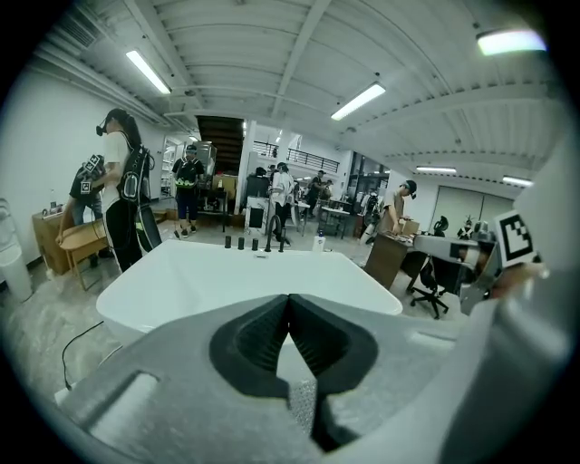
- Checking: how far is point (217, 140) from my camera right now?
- 3.05 metres
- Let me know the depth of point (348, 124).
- 2.42 metres
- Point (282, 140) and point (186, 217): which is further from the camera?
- point (282, 140)
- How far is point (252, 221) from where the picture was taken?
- 2.70 metres
